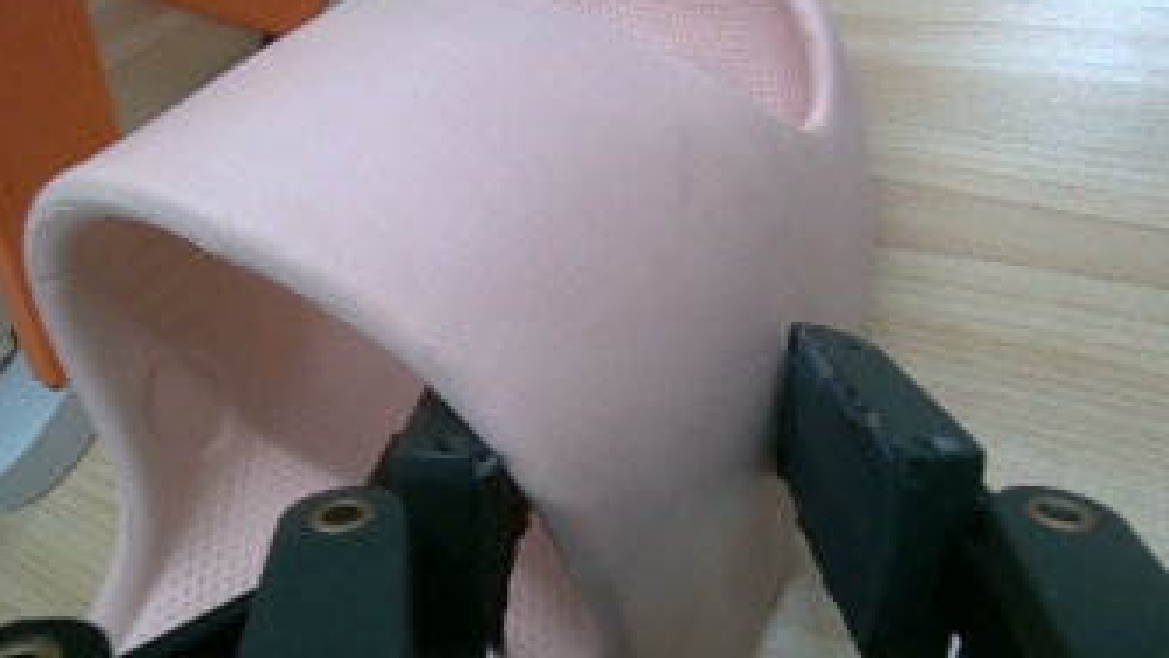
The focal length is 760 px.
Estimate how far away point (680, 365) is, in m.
0.086
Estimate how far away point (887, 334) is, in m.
0.142
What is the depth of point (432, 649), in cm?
7.7
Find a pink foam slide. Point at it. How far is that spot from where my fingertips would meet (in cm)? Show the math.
Where the fingertips would meet: at (653, 407), depth ≈ 11.2 cm
Pink foam slide: at (509, 201), depth ≈ 8.0 cm
Forward = object depth − fingertip depth = 8.0 − 11.2 = -3.2 cm
Right of the fingertips ≈ -1.8 cm
Down from the fingertips ≈ -2.4 cm
Total distance = √(forward² + right² + down²) = √((-3.2)² + (-1.8)² + (-2.4)²) = 4.4 cm
